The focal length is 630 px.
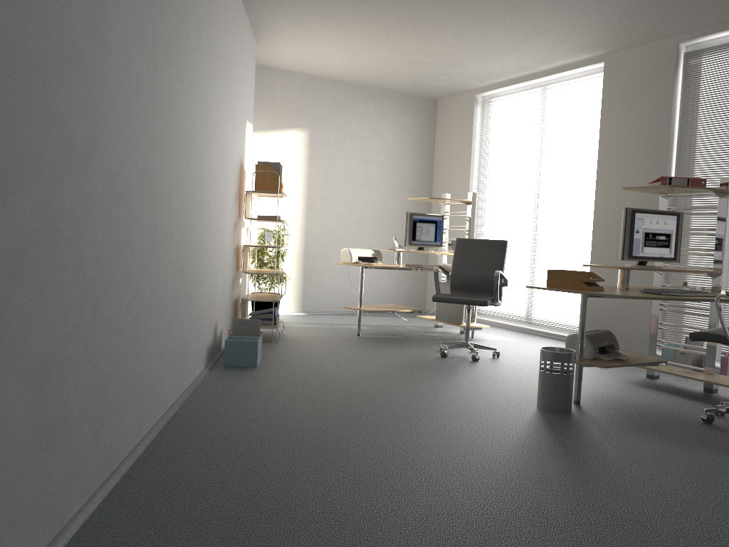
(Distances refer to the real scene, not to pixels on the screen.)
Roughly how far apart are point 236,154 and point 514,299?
13.0 feet

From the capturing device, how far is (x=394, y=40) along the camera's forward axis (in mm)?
6343

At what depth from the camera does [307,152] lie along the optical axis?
7.90m

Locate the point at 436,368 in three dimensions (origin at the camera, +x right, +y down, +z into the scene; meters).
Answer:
(0.56, 0.75, 4.98)

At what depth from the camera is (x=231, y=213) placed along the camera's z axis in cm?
537

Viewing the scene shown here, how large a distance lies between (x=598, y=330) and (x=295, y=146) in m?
4.63

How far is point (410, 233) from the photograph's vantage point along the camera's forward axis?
22.4ft

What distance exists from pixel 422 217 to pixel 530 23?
2.21m

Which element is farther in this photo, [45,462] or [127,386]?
[127,386]

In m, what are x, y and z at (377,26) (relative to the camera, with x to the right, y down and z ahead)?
(0.12, -2.32, 5.94)

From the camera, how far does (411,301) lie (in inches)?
350

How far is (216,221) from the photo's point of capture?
4.63 metres

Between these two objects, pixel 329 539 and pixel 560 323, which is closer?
pixel 329 539

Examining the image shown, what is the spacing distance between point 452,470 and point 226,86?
3404 millimetres

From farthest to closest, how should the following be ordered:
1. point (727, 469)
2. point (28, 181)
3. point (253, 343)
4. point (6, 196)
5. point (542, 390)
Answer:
point (253, 343) > point (542, 390) > point (727, 469) > point (28, 181) > point (6, 196)

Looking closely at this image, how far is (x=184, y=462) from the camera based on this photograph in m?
2.69

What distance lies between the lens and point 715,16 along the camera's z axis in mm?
5270

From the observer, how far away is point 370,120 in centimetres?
834

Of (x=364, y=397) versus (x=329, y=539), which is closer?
(x=329, y=539)

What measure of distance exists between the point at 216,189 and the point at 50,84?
2.85 meters

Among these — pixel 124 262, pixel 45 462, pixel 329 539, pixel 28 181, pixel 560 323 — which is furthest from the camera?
pixel 560 323

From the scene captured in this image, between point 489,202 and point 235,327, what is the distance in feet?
14.4

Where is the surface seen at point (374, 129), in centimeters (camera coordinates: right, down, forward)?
(13, -190, 837)
